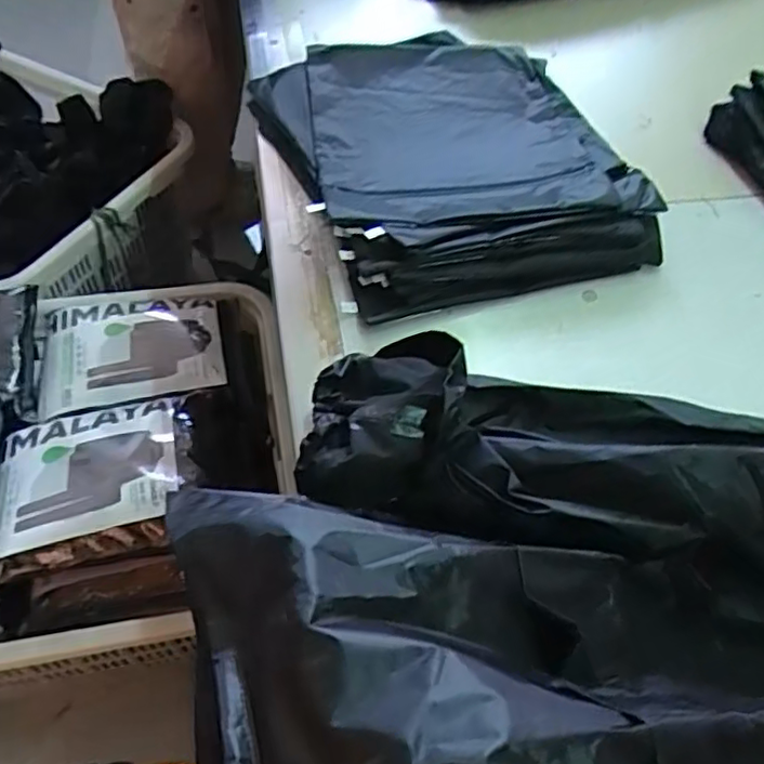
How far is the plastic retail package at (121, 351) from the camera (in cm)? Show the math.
Edges: (40, 367), (220, 331)
Real size ≈ 28.5 cm
Size in the image = √((220 − 40)² + (367 − 331)²) = 184 px
Focal length ≈ 680 px
Depth = focal length × real size / size in the image = 680 × 28.5 / 184 = 105.3 cm
